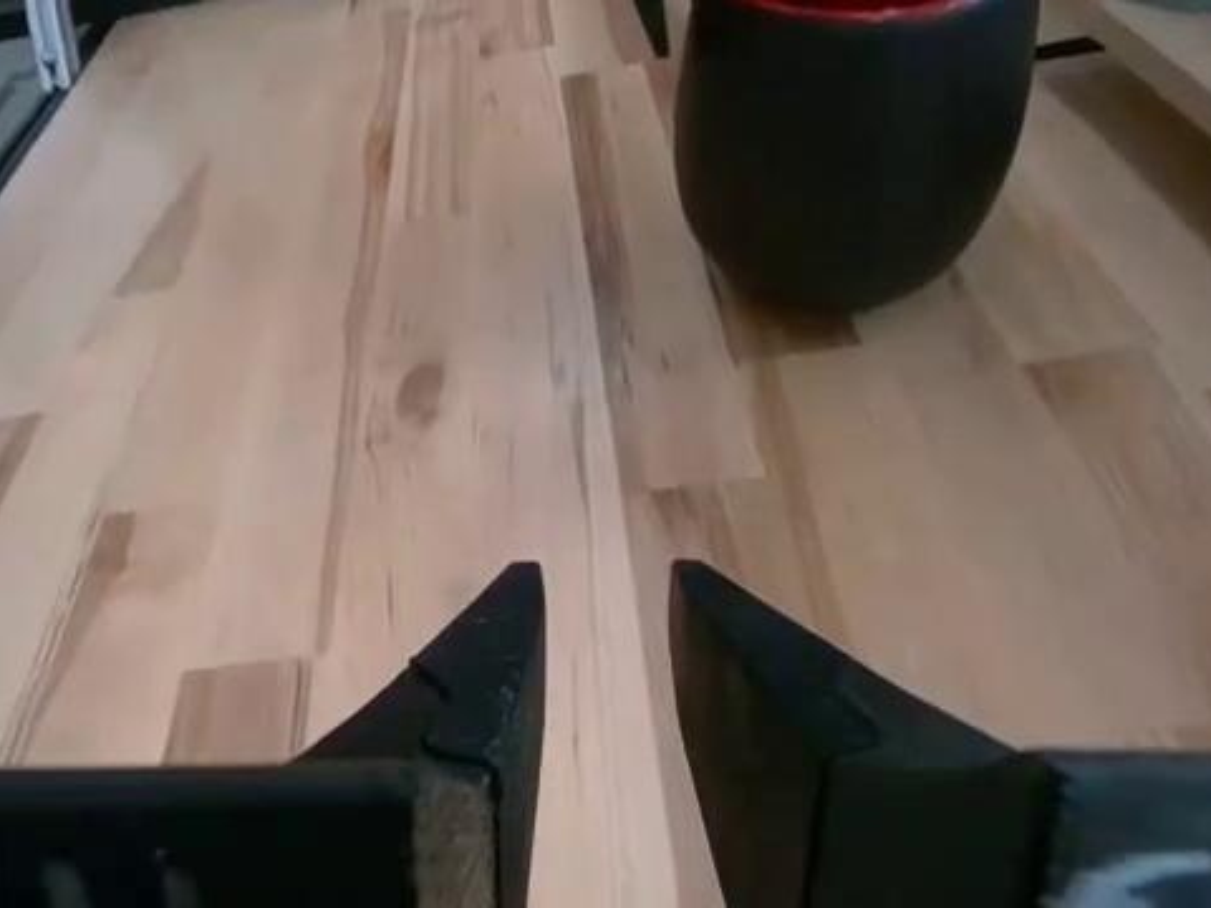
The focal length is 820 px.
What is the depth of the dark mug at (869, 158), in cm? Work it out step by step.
True span ≈ 10.0 cm
Edge pixels: (674, 158), (1012, 158)
Span in pixels = 1012 - 674 = 338 px
Distance = focal length * true span / span in pixels = 820 * 10.0 / 338 = 24.3 cm
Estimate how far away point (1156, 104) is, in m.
0.339
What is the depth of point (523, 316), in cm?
31.5
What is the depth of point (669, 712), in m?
0.208
